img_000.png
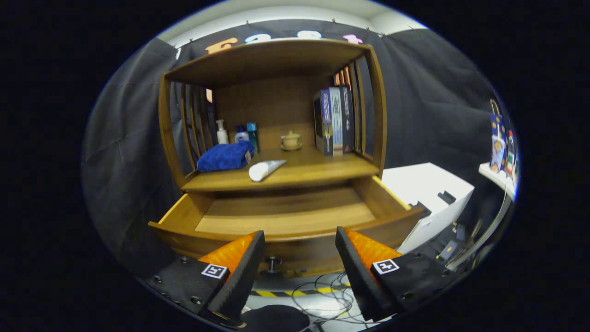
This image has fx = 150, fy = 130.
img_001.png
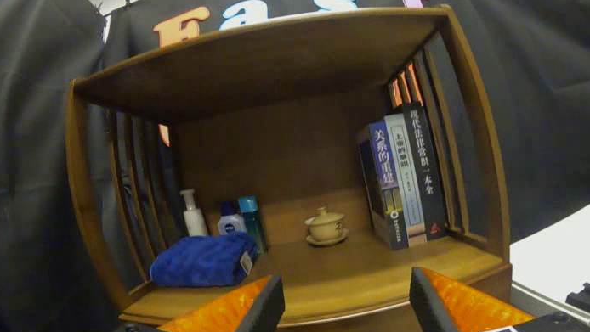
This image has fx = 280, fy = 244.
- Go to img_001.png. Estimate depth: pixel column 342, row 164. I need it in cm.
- 66.0 centimeters
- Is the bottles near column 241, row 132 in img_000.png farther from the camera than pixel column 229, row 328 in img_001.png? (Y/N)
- Y
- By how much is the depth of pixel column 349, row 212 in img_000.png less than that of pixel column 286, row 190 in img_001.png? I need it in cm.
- 24.4 centimeters
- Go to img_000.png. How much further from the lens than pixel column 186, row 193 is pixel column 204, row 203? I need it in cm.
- 8.4 centimeters
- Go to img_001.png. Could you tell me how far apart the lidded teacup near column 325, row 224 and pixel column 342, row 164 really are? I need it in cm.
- 18.9 centimeters
